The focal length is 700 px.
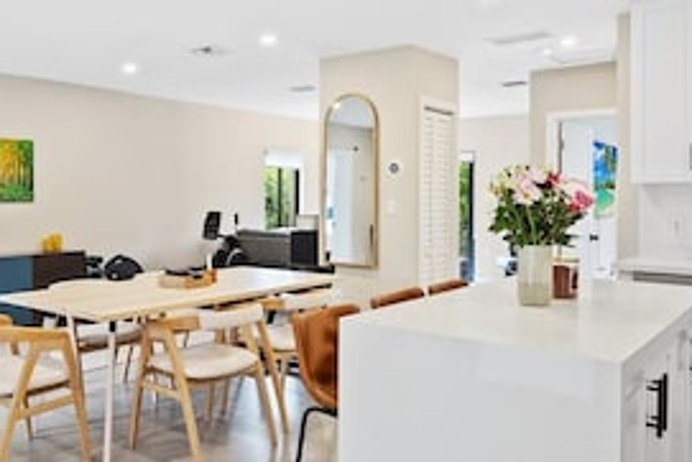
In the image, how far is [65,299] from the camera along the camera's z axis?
3.43m

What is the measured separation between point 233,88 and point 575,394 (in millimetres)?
6673

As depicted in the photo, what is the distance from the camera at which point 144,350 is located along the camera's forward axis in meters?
3.47

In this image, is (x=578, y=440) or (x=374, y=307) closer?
(x=578, y=440)

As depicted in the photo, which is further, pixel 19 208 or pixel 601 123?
pixel 601 123

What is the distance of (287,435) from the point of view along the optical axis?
149 inches

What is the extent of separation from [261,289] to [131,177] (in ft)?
14.8

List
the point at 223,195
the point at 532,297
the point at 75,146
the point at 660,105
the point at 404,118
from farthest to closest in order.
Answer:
the point at 223,195
the point at 75,146
the point at 404,118
the point at 660,105
the point at 532,297

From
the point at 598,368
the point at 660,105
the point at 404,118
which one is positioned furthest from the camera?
the point at 404,118

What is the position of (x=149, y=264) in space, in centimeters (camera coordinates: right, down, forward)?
(-246, 41, 829)

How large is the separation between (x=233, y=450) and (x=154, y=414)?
0.79 m

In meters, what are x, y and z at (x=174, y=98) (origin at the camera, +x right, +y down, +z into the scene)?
(-2.18, -1.66, 8.42)

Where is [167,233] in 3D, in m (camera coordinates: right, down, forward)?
(-2.29, 0.03, 8.51)

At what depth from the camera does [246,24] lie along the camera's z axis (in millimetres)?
4987

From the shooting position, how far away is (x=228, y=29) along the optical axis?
16.8 feet

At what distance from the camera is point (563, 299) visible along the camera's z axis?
271 cm

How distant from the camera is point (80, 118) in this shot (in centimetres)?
724

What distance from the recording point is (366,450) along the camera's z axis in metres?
2.02

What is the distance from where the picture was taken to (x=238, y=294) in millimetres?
3846

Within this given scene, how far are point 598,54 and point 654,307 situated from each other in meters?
4.38

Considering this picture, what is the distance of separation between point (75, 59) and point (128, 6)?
6.17 feet

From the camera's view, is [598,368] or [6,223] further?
[6,223]

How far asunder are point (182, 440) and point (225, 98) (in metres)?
5.67
